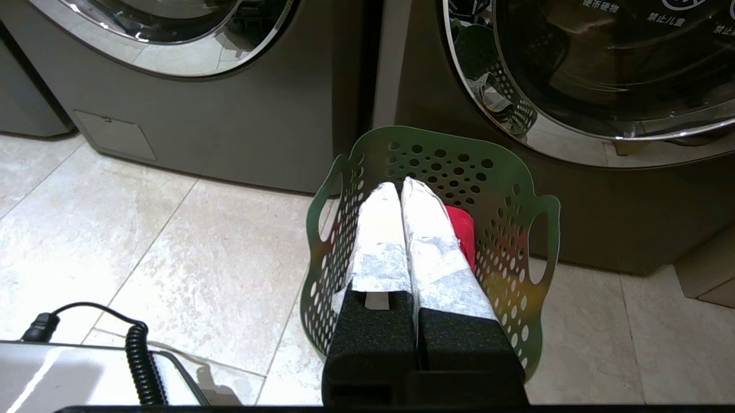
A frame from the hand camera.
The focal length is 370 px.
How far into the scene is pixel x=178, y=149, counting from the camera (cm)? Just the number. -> 85
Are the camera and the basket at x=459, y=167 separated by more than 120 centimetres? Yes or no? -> no
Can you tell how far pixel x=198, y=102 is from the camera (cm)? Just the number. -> 72
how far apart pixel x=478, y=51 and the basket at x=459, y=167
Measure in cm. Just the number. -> 21
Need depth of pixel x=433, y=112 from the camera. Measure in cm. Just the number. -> 62
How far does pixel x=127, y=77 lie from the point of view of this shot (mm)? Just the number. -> 701
